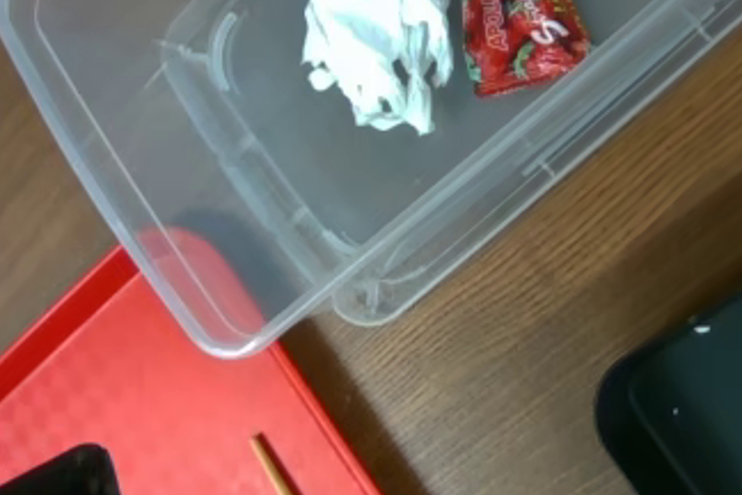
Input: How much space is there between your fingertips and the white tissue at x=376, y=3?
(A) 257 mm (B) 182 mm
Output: A
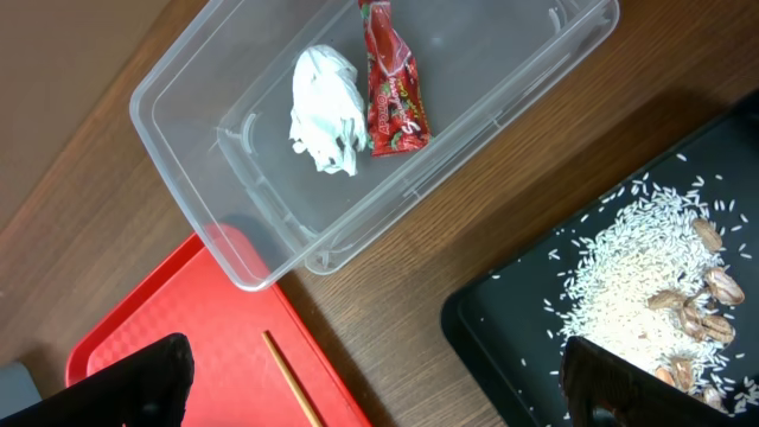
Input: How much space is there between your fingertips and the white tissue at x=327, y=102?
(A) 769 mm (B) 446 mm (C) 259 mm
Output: C
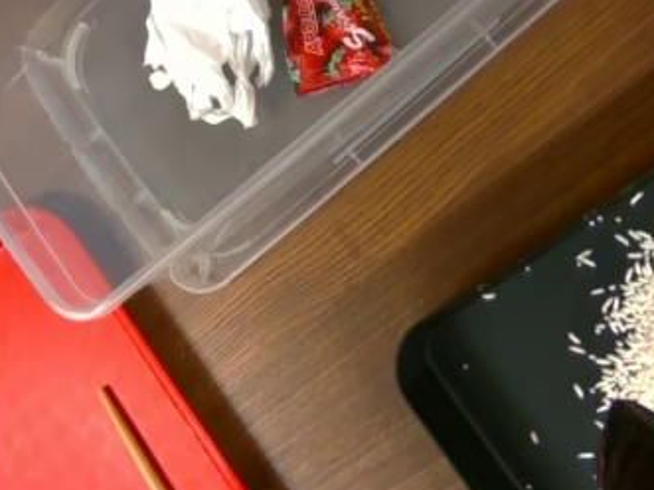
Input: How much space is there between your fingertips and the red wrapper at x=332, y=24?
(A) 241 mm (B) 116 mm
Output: A
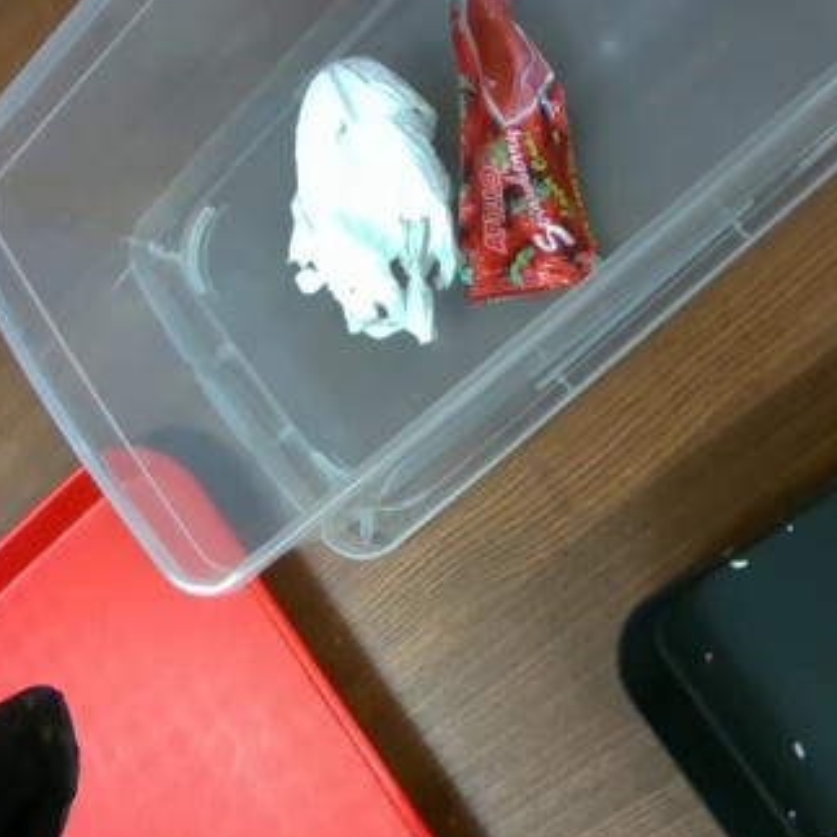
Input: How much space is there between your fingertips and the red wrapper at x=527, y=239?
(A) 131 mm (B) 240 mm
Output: B
